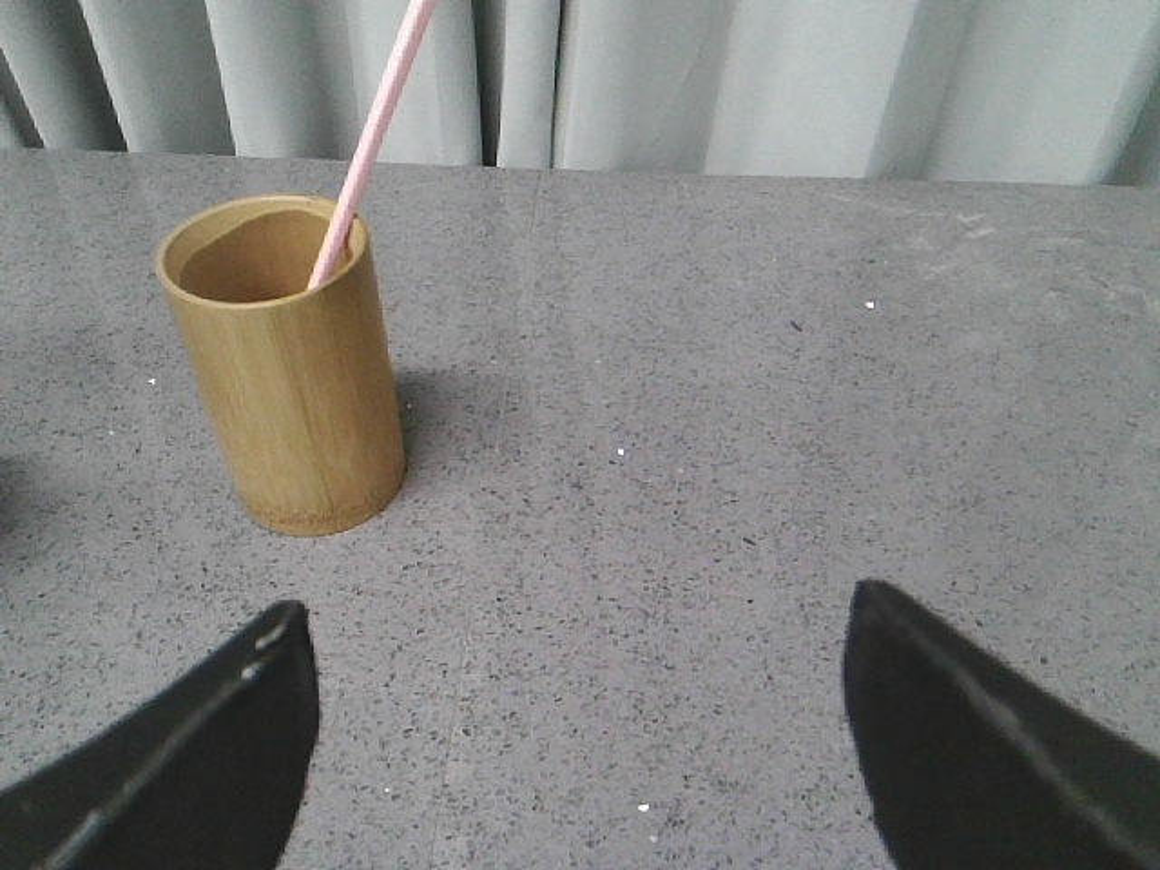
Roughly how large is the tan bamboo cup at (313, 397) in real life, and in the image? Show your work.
Real span ≈ 14.6 cm
Opposite edges: (244, 200), (357, 523)
Span in the image = √((357 - 244)² + (523 - 200)²) = 342 px
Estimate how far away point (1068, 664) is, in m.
0.36
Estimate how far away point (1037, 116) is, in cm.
65.5
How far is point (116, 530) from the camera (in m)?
0.41
